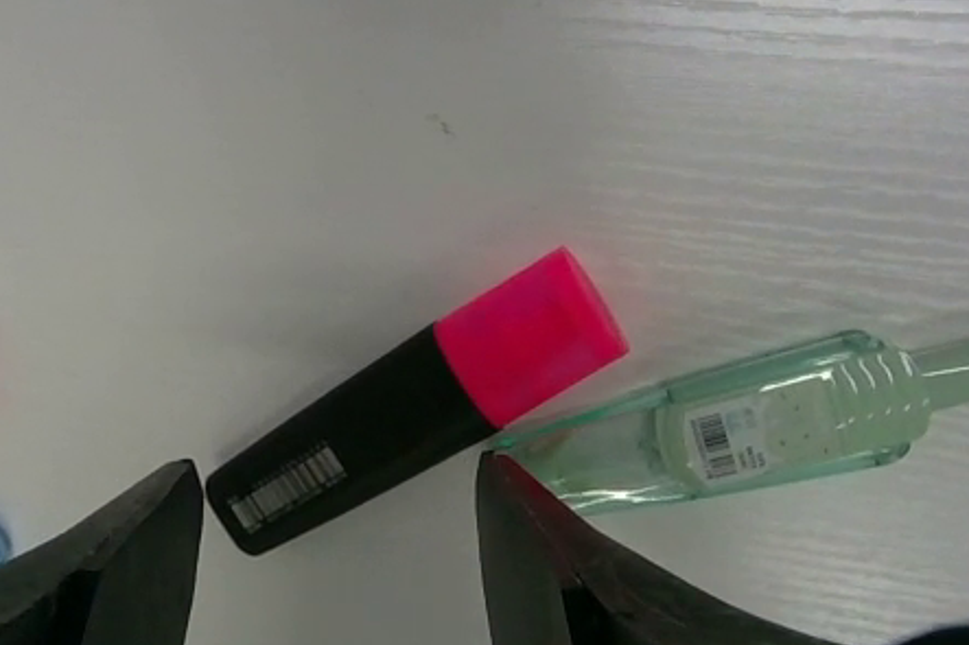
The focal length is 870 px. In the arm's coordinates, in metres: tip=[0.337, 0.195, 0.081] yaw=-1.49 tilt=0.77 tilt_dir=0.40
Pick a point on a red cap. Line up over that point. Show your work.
Red cap: at (534, 335)
Where the gripper would land: (397, 427)
Gap right in the image ≈ 0.030 m
Gap up in the image ≈ 0.021 m
Image right, in the arm's axes = (cos(yaw), sin(yaw)) = (cos(-1.49), sin(-1.49)) = (0.081, -0.997)
Image up, in the arm's axes = (-sin(yaw), cos(yaw)) = (0.997, 0.081)
Move = gap right × image right + gap up × image up = 0.030 × (0.081, -0.997) + 0.021 × (0.997, 0.081) = (0.023, -0.028) m
Target = tip + move = (0.337, 0.195) + (0.023, -0.028) = (0.360, 0.167) m
Length of the move = √(0.023² + (-0.028)²) = 0.036 m
Already lined up (within 0.02 m)? 0.036 ≥ 0.02, so no
